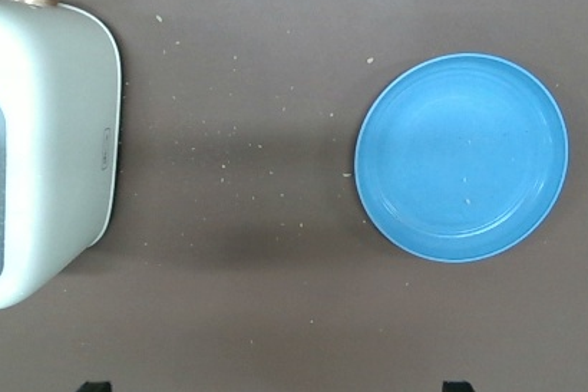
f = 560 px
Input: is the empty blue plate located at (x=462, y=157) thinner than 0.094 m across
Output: no
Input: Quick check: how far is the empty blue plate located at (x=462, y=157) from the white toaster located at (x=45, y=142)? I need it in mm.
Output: about 360 mm
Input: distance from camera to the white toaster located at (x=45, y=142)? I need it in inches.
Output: about 15.1 in
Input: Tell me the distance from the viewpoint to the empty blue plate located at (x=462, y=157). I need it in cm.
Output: about 53.2 cm
